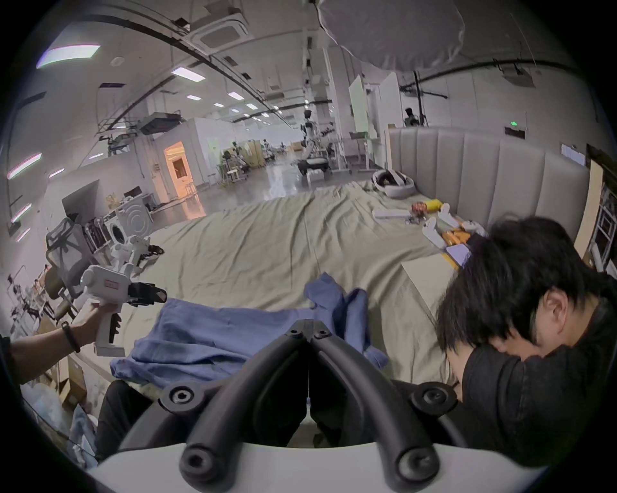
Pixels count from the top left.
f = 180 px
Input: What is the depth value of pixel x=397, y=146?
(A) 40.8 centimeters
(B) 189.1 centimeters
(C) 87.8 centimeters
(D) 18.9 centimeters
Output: (C)
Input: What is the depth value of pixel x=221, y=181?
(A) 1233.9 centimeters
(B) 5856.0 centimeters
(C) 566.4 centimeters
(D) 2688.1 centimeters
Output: (C)
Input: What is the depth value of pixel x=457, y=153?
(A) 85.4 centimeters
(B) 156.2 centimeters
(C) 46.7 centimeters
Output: (C)
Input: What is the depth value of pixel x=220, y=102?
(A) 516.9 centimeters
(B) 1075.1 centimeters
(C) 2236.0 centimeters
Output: (A)
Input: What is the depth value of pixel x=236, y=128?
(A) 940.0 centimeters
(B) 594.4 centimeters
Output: (B)
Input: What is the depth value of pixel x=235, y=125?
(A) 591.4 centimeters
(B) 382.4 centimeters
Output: (A)
